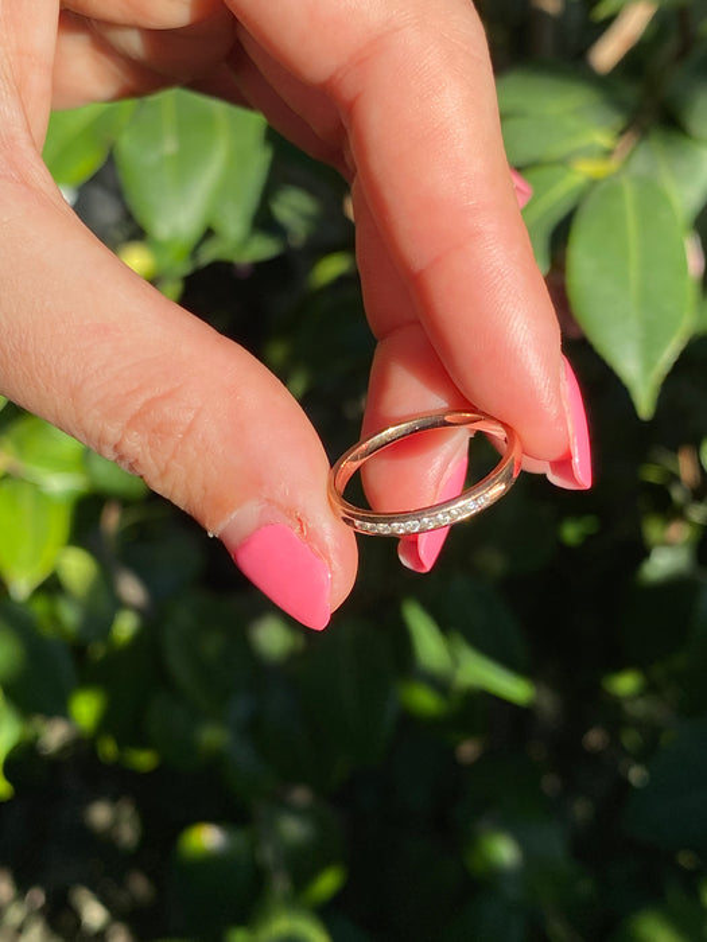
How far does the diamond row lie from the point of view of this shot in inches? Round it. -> 7 inches
